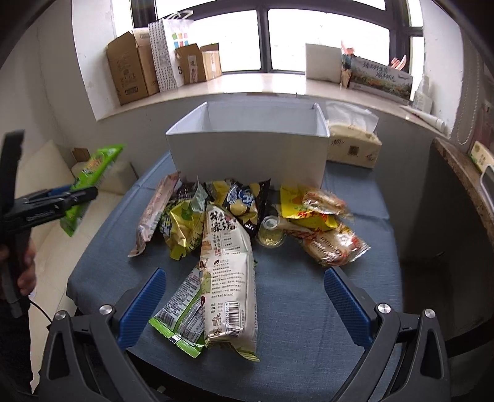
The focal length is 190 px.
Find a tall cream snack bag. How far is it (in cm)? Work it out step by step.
Location: (227, 260)
Opposite edges: (200, 284), (254, 281)
Apparent size = √((254 - 200)² + (284 - 281)²) = 54 px
True size ≈ 5.8 cm
Distance = focal length · true size / apparent size = 190 · 5.8 / 54 = 20.4 cm
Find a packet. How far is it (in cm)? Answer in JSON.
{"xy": [93, 173], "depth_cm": 19.6}
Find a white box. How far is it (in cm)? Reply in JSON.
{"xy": [251, 140], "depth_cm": 28.4}
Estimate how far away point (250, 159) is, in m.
0.31
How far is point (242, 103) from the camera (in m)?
0.42
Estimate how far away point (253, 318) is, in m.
0.17
